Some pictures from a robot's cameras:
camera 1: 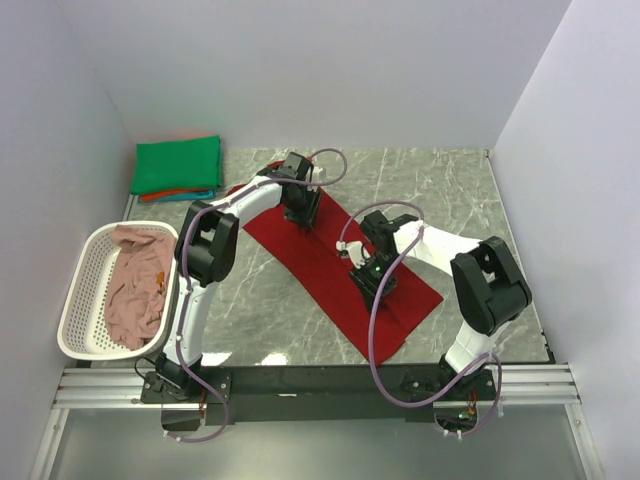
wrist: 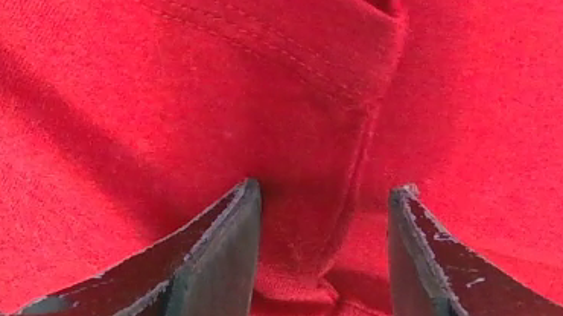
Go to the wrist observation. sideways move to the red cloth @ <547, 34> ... 59 millimeters to the right
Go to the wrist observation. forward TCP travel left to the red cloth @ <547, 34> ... 39 millimeters
